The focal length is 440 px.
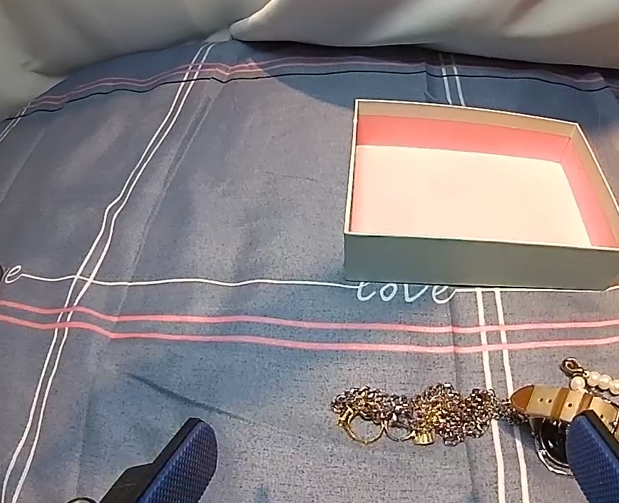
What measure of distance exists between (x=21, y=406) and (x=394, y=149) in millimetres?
374

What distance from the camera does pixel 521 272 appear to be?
0.271 metres

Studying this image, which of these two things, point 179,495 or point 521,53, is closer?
point 179,495

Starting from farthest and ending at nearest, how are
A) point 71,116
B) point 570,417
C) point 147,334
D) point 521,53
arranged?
point 71,116, point 521,53, point 147,334, point 570,417

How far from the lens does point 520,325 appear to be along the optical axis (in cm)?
26.6

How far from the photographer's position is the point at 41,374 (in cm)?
27.3

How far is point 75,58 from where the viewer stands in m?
0.561

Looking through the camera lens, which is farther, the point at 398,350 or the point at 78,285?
the point at 78,285

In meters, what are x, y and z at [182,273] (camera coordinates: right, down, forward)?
(-0.095, 0.015, 0.317)

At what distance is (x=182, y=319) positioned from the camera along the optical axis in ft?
0.950

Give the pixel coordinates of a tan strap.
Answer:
(564, 405)

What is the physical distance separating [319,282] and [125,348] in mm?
143

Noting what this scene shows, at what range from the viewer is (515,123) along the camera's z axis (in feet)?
1.128

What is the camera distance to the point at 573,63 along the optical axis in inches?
17.10

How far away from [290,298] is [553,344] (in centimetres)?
18.0

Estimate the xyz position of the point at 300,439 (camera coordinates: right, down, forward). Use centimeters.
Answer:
(-0.8, 10.3, 22.8)

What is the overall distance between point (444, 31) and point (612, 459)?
43.5cm

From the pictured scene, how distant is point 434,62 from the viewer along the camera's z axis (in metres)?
0.479
